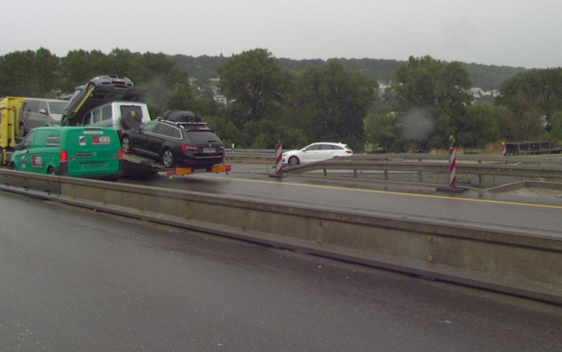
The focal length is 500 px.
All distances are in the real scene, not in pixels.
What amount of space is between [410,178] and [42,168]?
12110 mm

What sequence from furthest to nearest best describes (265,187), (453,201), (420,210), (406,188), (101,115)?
(101,115)
(265,187)
(406,188)
(453,201)
(420,210)

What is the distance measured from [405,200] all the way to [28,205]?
878cm

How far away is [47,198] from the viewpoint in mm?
12495

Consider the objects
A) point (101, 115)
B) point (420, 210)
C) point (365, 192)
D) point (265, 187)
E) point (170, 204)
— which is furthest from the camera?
point (101, 115)

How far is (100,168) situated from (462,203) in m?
9.82

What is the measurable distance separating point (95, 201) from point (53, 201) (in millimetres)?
2046

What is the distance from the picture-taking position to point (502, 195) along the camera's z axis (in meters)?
12.6

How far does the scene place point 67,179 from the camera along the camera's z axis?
14.2m

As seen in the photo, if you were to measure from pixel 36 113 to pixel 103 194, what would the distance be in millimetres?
17891

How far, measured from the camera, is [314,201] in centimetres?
1199

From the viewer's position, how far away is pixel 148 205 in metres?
9.29

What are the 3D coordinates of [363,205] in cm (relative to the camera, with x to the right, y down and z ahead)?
(183, 64, 1105)

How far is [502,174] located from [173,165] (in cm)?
1042

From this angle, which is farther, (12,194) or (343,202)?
(12,194)

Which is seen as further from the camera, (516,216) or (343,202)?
(343,202)

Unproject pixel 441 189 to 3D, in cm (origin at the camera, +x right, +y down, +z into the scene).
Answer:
(446, 37, 1357)

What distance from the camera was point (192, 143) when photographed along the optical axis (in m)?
15.9

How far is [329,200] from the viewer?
12122mm

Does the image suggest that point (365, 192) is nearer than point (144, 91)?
Yes

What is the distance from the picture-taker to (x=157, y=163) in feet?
56.3

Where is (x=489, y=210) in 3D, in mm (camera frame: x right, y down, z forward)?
(4286, 694, 10018)

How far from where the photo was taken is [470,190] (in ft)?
43.7
